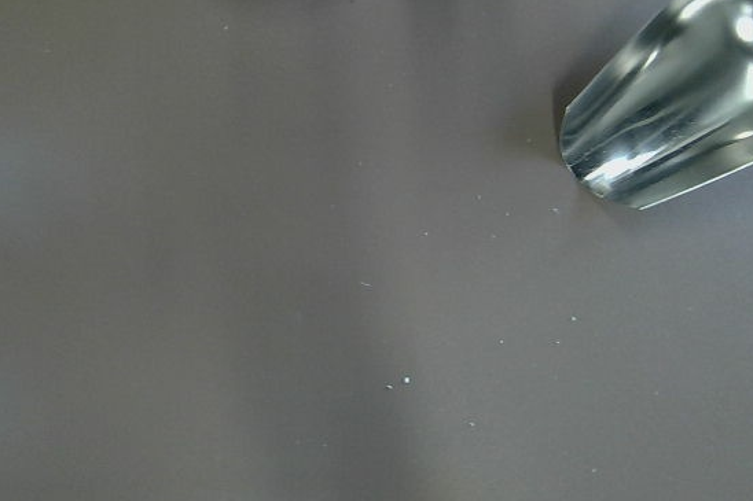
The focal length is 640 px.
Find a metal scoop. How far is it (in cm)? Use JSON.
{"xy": [687, 107], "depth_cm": 34.0}
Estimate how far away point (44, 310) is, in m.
0.391
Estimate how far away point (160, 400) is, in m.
0.383
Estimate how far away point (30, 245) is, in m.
0.392
